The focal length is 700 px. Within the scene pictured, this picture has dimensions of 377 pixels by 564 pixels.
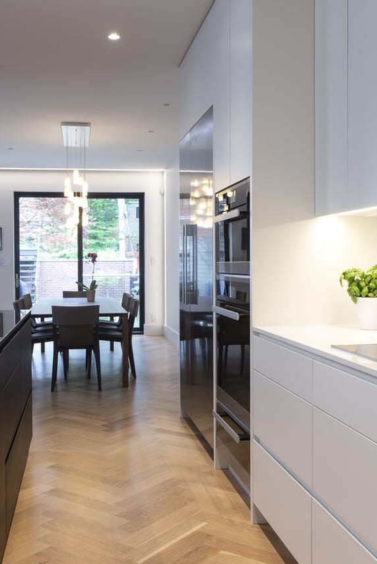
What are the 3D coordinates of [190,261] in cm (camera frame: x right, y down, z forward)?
(2, -14, 468)

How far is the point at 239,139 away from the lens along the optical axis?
127 inches

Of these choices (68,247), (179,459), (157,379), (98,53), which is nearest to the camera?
(179,459)

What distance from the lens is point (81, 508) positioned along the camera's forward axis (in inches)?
130

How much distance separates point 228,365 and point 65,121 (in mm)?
4586

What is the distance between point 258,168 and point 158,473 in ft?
5.99

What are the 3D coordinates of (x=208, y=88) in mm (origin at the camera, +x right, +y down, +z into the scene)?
(120, -1089, 3992)

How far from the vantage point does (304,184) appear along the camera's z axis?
300 cm

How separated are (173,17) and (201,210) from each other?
111cm

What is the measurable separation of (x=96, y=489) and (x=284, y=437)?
54.7 inches

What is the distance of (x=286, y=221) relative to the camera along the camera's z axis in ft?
9.77

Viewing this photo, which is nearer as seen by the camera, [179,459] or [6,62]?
[179,459]

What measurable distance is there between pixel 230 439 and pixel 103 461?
0.95 meters

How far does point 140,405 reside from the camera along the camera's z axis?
5.74m

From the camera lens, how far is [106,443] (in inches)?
177

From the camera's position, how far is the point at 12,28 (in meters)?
4.41

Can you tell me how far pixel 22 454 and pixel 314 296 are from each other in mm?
1752

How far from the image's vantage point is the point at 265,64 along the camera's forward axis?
2.97 meters

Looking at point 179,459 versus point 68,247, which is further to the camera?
point 68,247

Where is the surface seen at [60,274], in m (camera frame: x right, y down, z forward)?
(-2.04, -0.11, 11.36)

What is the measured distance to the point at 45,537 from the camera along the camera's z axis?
296 centimetres

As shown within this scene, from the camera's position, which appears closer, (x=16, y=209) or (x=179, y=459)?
(x=179, y=459)

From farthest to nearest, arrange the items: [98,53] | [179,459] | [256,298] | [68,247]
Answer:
[68,247] → [98,53] → [179,459] → [256,298]
